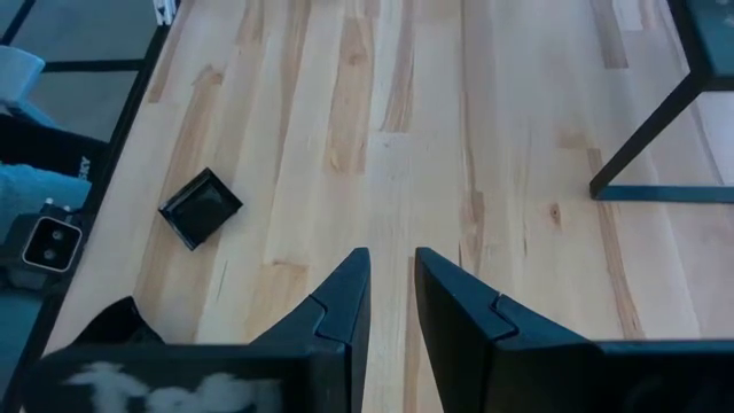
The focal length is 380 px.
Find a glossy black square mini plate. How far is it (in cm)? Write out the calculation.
Position in the image: (197, 210)
Edges: (175, 229), (226, 187)
Size in the image = sqrt((226 - 175)**2 + (229 - 187)**2) = 66 px
Real size ~ 6.1 cm
Distance from the camera = focal length * real size / size in the image = 380 * 6.1 / 66 = 35.1 cm
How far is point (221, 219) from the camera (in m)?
0.35
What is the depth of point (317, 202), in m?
0.36
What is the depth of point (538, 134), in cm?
35.8
